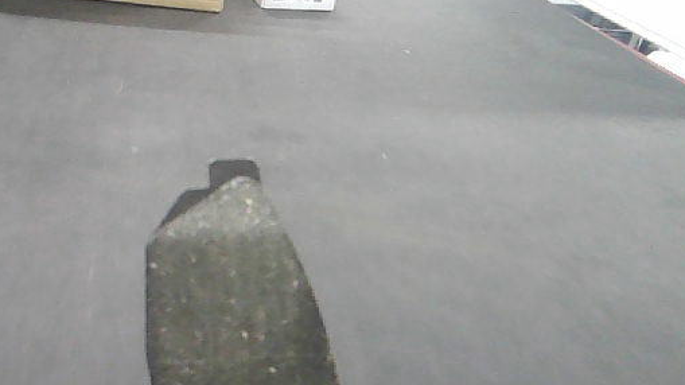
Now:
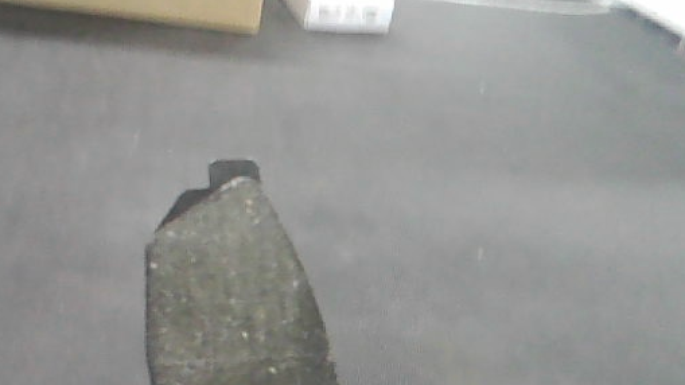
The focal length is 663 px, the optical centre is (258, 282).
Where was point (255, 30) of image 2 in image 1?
[219, 7]
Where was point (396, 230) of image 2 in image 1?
[322, 141]
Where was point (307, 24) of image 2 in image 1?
[264, 3]
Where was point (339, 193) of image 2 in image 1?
[281, 118]
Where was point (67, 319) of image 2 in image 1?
[75, 190]
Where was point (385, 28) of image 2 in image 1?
[330, 6]
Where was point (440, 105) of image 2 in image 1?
[370, 62]
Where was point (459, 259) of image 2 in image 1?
[368, 158]
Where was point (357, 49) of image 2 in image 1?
[305, 23]
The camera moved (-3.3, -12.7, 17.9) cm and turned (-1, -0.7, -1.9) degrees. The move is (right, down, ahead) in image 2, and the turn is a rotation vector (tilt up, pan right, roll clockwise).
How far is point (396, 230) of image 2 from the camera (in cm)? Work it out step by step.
Match in image 1: (322, 141)
Lens distortion: small
Corrected for the turn = (322, 141) rotated by (1, 0.7, 1.9) degrees = (335, 131)
Shift in y = 131 - 230 = -99 px
Pixels from centre = 131 - 282 = -151 px
Depth = (focal length × move down - pixels from centre × move ahead) / shift = (663 × (-12.7) - (-151) × 17.9) / (-99) = (-8420.1 - (-2702.9)) / (-99) = -5717.2 / (-99) = 57.7 cm
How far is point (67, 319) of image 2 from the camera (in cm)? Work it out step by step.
Match in image 1: (75, 190)
Lens distortion: small
Corrected for the turn = (75, 190) rotated by (1, 0.7, 1.9) degrees = (87, 173)
Shift in y = 173 - 319 = -146 px
Pixels from centre = 173 - 282 = -109 px
Depth = (focal length × move down - pixels from centre × move ahead) / shift = (663 × (-12.7) - (-109) × 17.9) / (-146) = (-8420.1 - (-1951.1)) / (-146) = -6469 / (-146) = 44.3 cm
